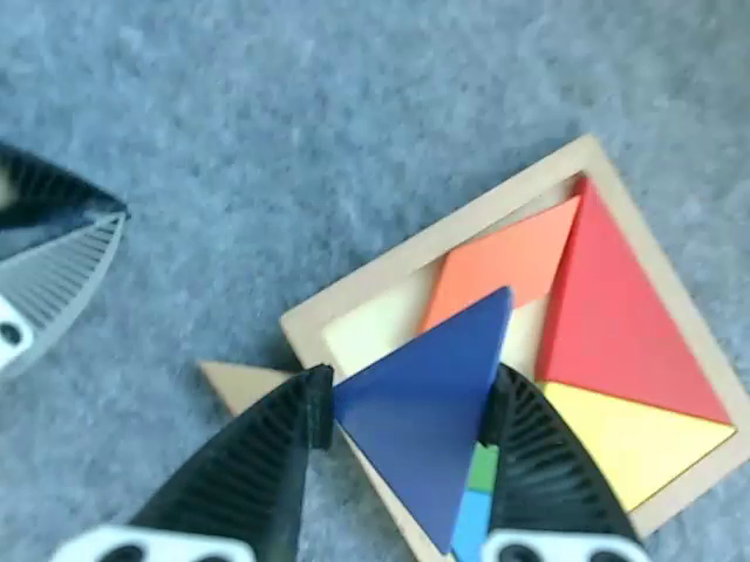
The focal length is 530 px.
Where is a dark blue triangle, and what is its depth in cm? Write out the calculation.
Pixel: (428, 411)
Edges: (338, 384), (483, 423)
Size in the image = √((483 − 338)² + (423 − 384)²) = 150 px
True size ≈ 3.2 cm
Distance from the camera = focal length × true size / size in the image = 530 × 3.2 / 150 = 11.3 cm
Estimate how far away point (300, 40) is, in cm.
18.2
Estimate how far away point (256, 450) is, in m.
0.094
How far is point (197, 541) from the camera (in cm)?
7.5
